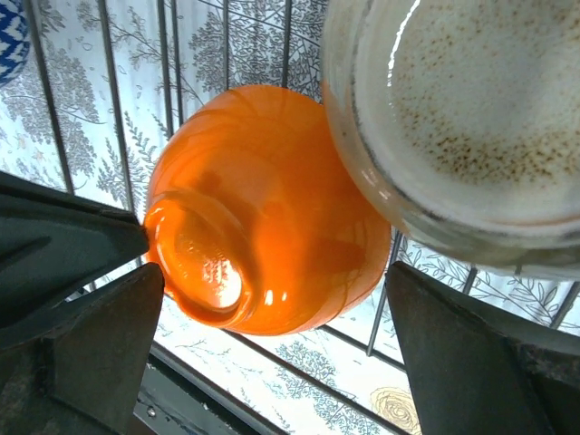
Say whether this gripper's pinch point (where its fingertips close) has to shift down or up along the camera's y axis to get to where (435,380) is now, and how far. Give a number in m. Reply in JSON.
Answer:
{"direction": "down", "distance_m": 0.023}

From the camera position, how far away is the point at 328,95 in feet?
0.30

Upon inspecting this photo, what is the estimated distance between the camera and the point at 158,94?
24.0 centimetres

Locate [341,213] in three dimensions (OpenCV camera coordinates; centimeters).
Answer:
(1.8, -0.1, 14.1)

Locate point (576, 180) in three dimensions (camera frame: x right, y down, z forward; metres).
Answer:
(0.048, -0.006, 0.067)

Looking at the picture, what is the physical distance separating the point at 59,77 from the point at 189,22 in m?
0.15

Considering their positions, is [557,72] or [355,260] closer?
[557,72]

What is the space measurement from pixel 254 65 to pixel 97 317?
14.5 cm

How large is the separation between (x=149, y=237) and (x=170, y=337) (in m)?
0.23

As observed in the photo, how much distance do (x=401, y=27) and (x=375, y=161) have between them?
26mm

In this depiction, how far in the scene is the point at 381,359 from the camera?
22.4 cm

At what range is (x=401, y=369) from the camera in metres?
0.22

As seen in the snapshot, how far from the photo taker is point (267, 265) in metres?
0.14

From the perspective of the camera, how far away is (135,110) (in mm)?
258

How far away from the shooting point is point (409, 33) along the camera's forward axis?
72 millimetres

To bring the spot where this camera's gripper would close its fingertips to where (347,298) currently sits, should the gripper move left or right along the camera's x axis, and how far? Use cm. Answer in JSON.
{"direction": "right", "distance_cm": 2.8}

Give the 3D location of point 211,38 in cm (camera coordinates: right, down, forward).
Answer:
(-4.1, -9.3, 20.2)

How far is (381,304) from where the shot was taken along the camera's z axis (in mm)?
209

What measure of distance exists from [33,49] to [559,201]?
35.9 centimetres

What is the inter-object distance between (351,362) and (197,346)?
0.15m

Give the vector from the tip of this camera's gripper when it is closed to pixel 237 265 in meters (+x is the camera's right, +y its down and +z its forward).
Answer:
(-0.012, -0.004, -0.016)

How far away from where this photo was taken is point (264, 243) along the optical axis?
13.4cm

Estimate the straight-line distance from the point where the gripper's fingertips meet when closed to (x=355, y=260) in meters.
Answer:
0.03

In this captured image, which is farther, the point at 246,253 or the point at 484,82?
the point at 246,253
